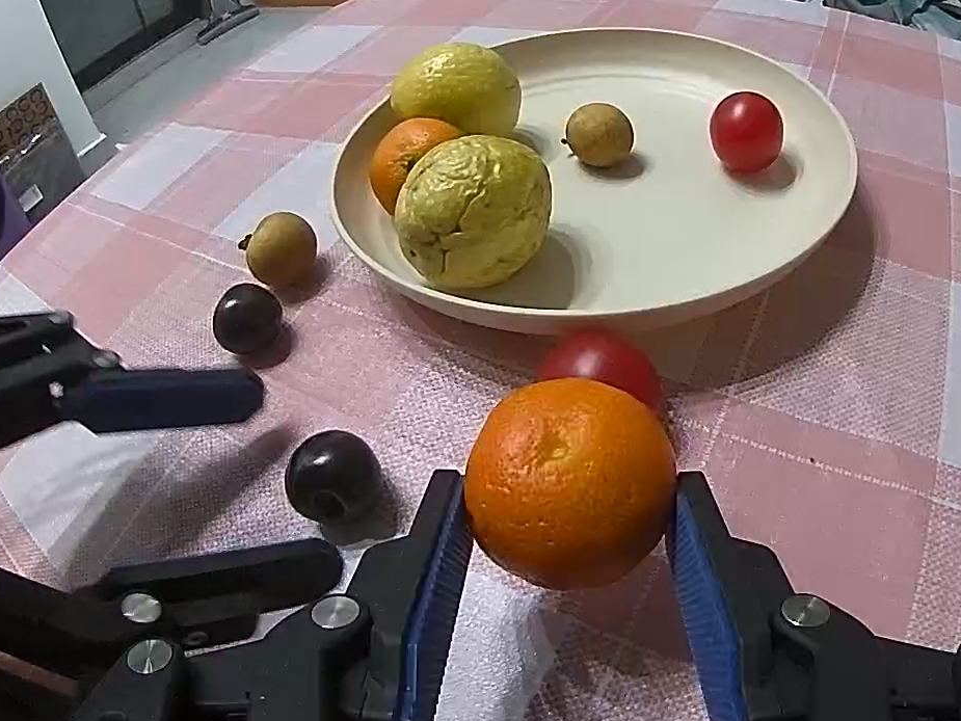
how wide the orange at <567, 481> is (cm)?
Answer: 3.8 centimetres
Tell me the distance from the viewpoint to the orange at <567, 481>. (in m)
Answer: 0.107 metres
